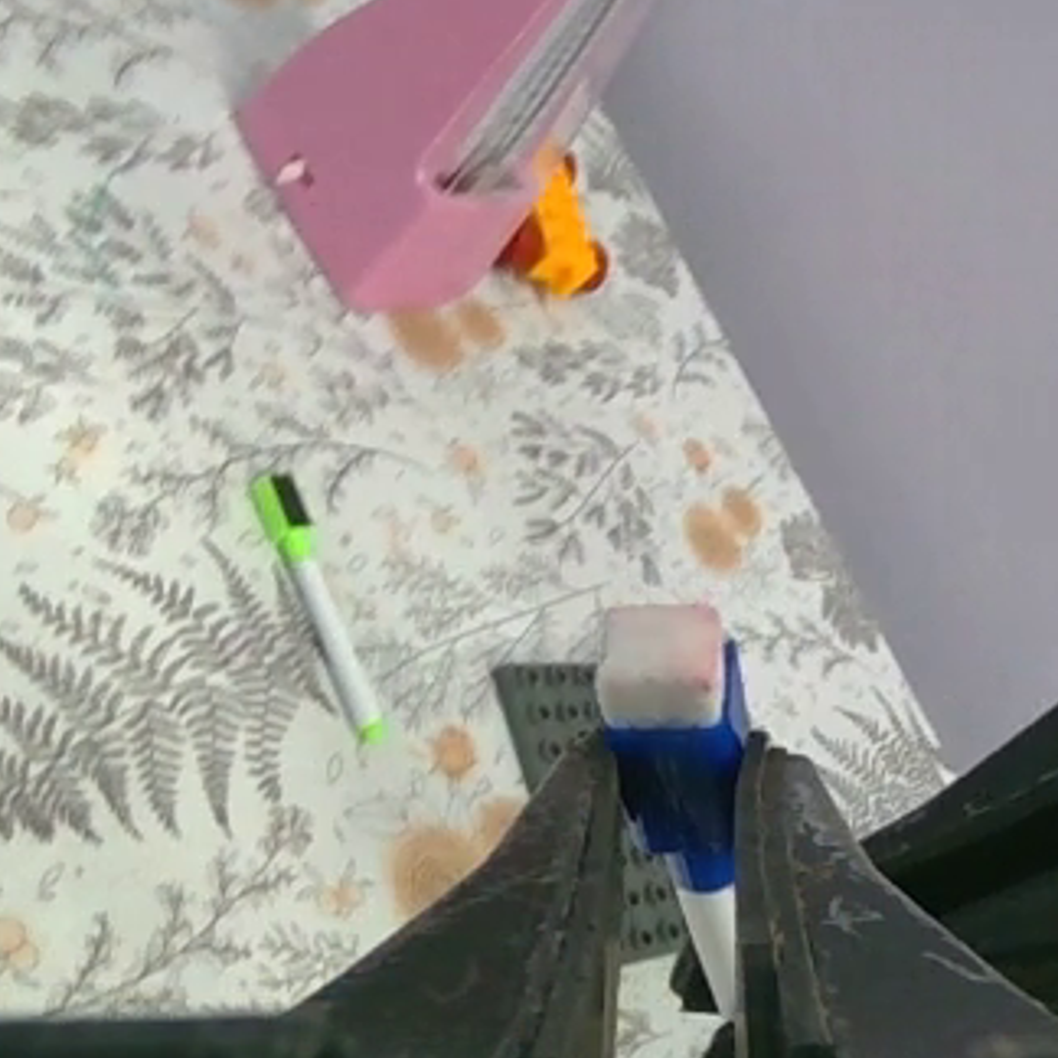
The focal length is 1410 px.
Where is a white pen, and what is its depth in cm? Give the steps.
Location: (279, 504)
Opposite edges: (266, 476), (379, 740)
Size in the image = √((379 − 266)² + (740 − 476)²) = 287 px
Physical size ≈ 10.7 cm
Depth = focal length × physical size ÷ size in the image = 1410 × 10.7 ÷ 287 = 52.6 cm
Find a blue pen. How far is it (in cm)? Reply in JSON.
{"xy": [664, 677], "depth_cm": 13.0}
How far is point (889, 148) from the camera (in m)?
0.820
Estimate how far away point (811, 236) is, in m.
0.855
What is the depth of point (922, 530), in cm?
84.7
